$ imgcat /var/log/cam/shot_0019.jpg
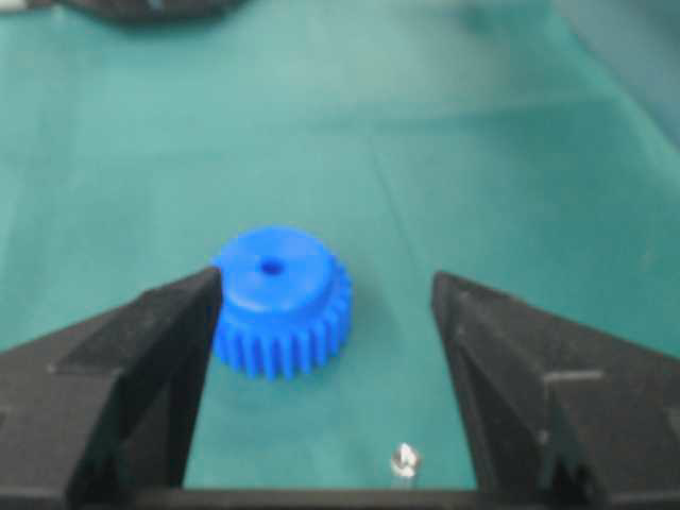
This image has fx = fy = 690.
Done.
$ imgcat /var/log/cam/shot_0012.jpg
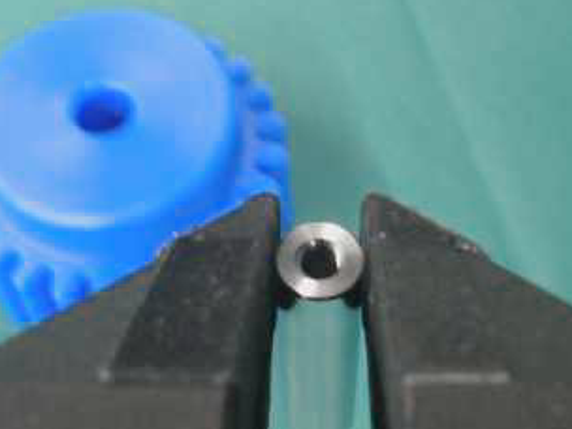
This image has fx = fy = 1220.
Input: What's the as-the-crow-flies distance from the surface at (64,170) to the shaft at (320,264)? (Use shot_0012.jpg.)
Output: about 5.0 inches
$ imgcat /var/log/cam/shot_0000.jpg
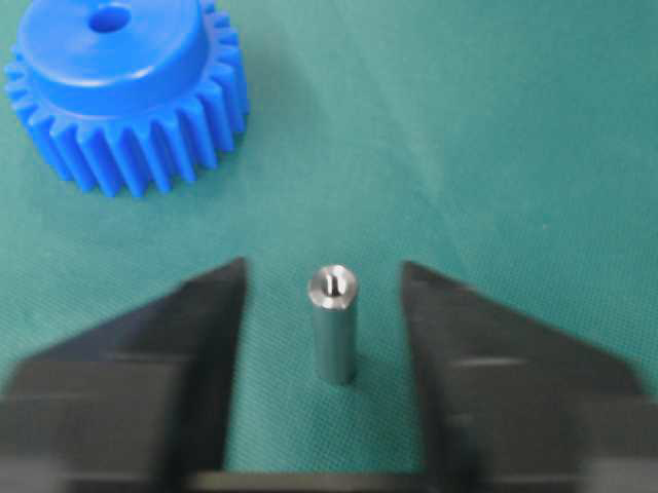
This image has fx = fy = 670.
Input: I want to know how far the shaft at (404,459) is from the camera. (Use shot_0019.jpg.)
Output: about 10.6 inches
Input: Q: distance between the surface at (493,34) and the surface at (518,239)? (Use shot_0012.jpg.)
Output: about 2.6 inches
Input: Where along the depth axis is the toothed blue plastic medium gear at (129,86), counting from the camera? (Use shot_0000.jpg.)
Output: about 7.9 inches
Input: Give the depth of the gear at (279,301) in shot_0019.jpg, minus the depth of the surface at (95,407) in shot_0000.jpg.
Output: 9.7 inches
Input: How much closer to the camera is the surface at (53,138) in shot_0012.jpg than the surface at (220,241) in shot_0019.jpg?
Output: 6.1 inches
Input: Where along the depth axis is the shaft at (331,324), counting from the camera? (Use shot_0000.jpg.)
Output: about 6.2 inches
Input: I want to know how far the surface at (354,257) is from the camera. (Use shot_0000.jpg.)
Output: about 8.4 inches
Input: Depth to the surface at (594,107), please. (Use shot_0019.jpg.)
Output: about 20.9 inches
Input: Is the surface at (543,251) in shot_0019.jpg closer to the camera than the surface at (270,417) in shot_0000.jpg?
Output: nope
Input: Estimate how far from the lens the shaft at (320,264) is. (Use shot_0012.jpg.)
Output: about 5.8 inches
